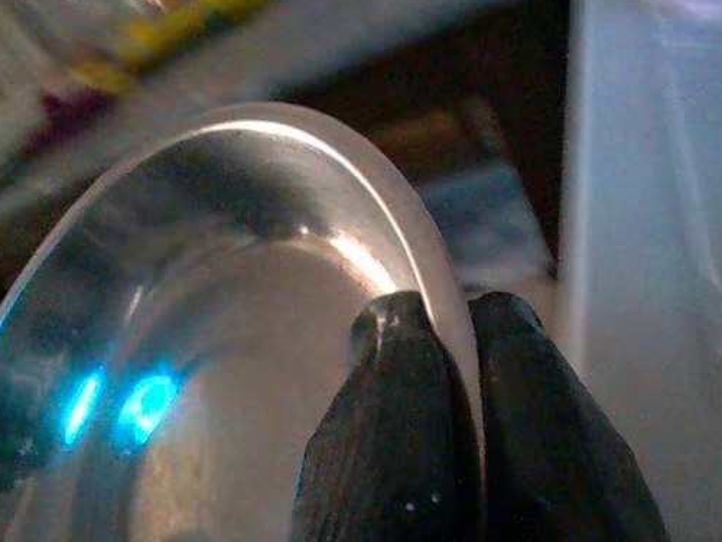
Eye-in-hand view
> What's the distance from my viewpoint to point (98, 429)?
Around 18 centimeters.
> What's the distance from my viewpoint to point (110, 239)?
Around 17 centimeters.
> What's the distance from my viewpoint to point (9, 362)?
Around 18 centimeters.
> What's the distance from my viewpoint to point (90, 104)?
Around 86 centimeters.
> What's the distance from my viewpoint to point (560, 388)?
Around 7 centimeters.
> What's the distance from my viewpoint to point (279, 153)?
Around 13 centimeters.
